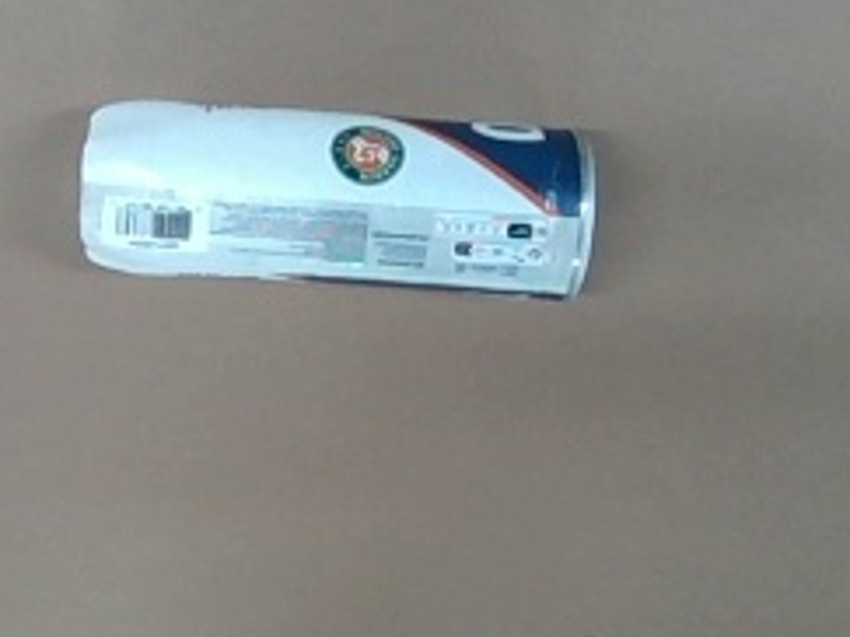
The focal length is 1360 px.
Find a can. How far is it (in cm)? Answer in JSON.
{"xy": [197, 190], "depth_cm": 55.6}
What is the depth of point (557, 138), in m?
0.572
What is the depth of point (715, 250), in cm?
63.2
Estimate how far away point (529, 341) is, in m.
0.640
